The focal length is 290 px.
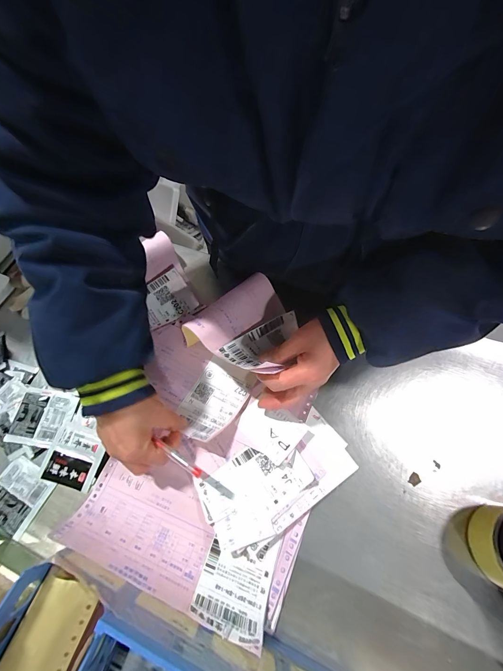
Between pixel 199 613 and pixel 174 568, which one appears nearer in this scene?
pixel 199 613

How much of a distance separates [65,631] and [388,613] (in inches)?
12.87

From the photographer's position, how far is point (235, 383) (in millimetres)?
418

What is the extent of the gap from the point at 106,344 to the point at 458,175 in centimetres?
28.1

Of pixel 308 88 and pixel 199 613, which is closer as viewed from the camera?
pixel 308 88

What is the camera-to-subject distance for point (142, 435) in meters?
0.297

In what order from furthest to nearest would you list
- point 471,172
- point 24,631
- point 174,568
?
point 174,568
point 24,631
point 471,172

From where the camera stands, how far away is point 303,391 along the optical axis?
1.101 ft

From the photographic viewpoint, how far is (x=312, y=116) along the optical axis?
0.441ft

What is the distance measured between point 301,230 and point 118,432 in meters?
0.283

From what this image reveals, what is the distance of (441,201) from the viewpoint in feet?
0.548

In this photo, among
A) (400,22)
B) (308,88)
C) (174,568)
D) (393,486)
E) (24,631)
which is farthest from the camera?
(393,486)

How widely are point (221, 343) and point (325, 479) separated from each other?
0.216m

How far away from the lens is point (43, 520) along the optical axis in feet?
1.172

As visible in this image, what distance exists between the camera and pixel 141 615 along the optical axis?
25.4 cm

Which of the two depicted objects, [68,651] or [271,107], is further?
[68,651]

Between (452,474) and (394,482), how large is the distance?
0.241 feet

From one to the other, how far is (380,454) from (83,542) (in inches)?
14.59

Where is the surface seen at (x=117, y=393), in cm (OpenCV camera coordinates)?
(-13.0, 5.7, 27.9)

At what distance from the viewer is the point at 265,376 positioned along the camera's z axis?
33.5cm

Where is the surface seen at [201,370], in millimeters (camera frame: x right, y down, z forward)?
(-74, 52, 427)

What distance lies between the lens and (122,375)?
0.286 meters

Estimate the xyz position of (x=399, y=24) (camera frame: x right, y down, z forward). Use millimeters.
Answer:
(50, -105, 99)
